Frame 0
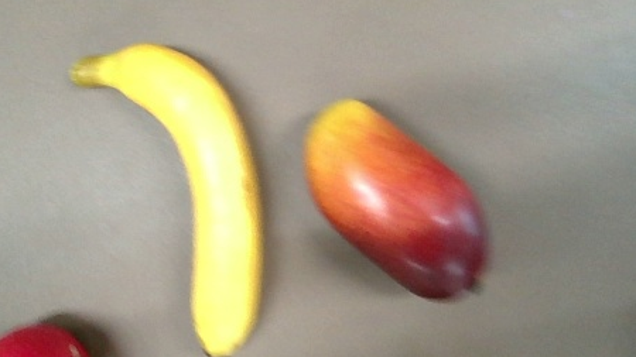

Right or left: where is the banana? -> left
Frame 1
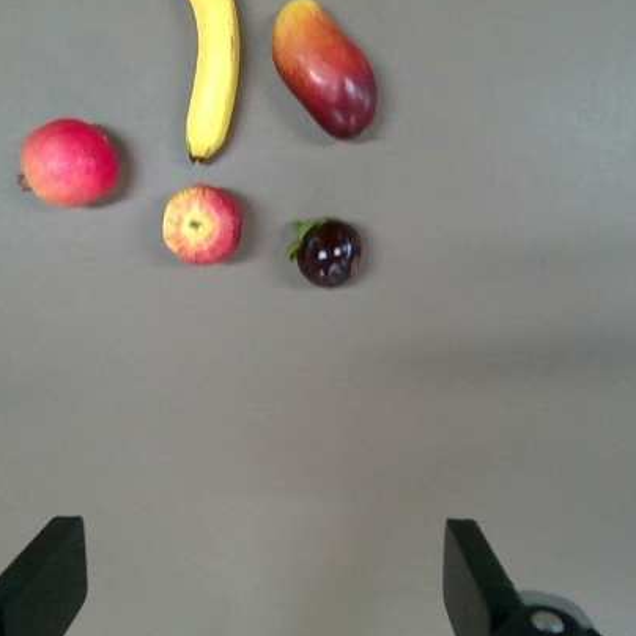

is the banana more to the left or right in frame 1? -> left
